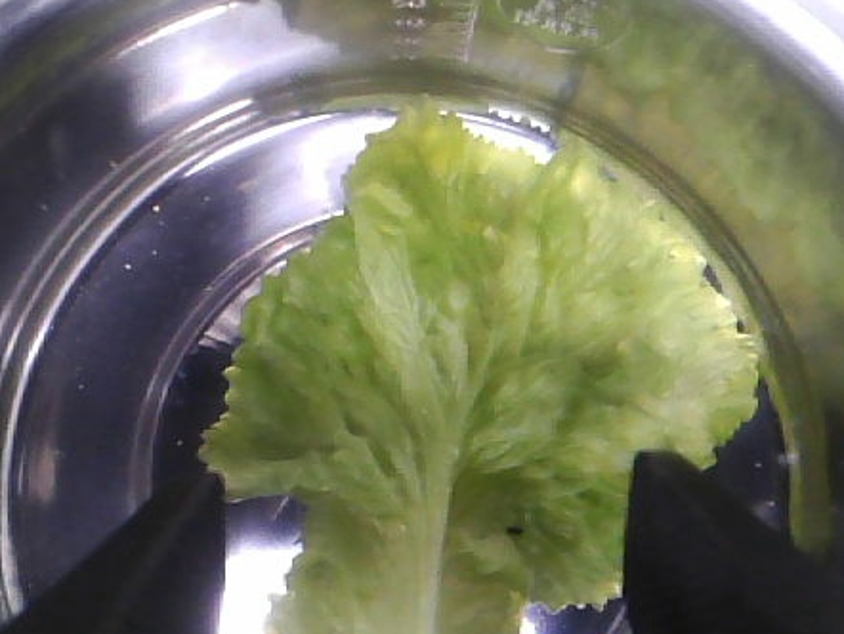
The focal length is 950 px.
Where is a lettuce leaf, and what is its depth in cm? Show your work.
Location: (482, 348)
Edges: (243, 329), (611, 596)
Span in the image = sqrt((611 - 243)**2 + (596 - 329)**2) = 455 px
Actual span ~ 10.7 cm
Depth = focal length * actual span / span in the image = 950 * 10.7 / 455 = 22.3 cm
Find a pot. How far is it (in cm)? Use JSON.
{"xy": [25, 155], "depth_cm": 17.6}
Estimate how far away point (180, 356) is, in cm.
23.9
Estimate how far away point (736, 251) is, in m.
0.21
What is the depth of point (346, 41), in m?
0.20
